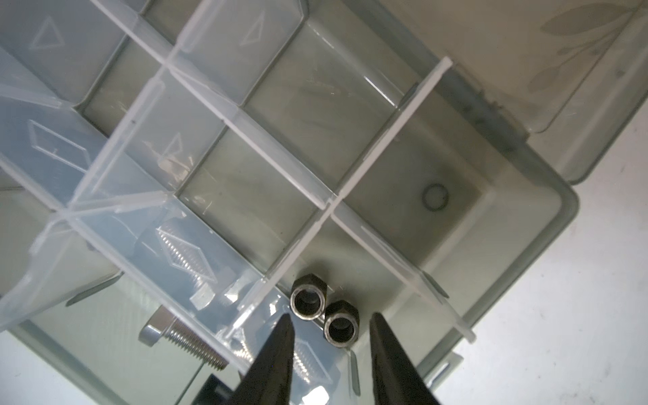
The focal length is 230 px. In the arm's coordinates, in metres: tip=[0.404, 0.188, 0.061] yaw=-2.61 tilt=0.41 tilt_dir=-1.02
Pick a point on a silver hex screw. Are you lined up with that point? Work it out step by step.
Silver hex screw: at (182, 341)
Where the gripper would land: (330, 278)
Offset right in the picture ≈ -0.085 m
Offset up in the picture ≈ -0.030 m
Picture right, in the arm's axes = (cos(yaw), sin(yaw)) = (cos(-2.61), sin(-2.61)) = (-0.862, -0.507)
Picture up, in the arm's axes = (-sin(yaw), cos(yaw)) = (0.507, -0.862)
Move = offset right * picture right + offset up * picture up = -0.085 * (-0.862, -0.507) + (-0.030) * (0.507, -0.862) = (0.058, 0.069) m
New position = tip + move = (0.404, 0.188) + (0.058, 0.069) = (0.462, 0.257) m
Length of the move = sqrt(0.058^2 + 0.069^2) = 0.090 m
Lined up (within 0.02 m)? 0.090 >= 0.02, so no
